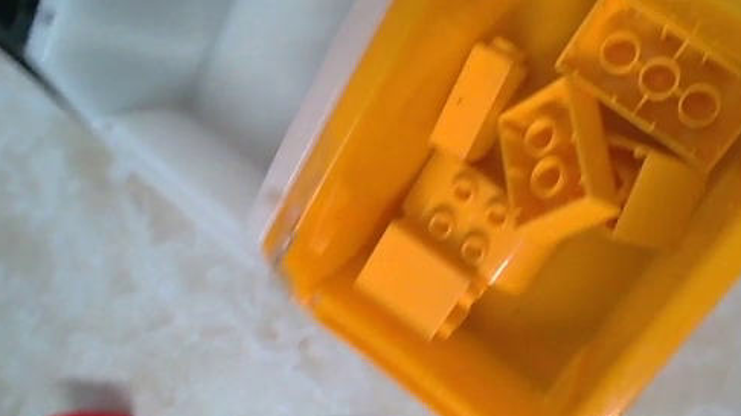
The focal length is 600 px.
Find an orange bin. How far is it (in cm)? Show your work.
Location: (366, 105)
Opposite edges: (380, 22), (730, 287)
Apparent size = √((730 - 380)² + (287 - 22)²) = 439 px
Physical size ≈ 12.1 cm
Depth = focal length × physical size / apparent size = 600 × 12.1 / 439 = 16.5 cm
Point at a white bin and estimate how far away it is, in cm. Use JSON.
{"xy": [171, 35], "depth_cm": 25.6}
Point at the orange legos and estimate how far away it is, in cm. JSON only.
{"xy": [545, 165], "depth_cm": 20.7}
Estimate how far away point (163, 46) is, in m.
0.26
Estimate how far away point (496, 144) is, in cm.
23.7
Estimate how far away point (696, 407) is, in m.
0.24
